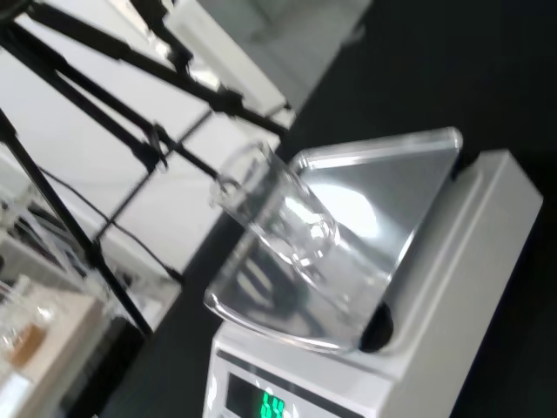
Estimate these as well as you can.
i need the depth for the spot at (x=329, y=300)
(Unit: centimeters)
34 cm

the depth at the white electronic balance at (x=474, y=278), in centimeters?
32 cm

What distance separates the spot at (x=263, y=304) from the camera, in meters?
0.39 m

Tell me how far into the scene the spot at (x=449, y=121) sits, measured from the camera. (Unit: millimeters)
468 mm

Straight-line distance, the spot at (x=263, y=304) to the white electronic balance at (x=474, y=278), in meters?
0.15 m

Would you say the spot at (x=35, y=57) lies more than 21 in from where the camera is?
yes

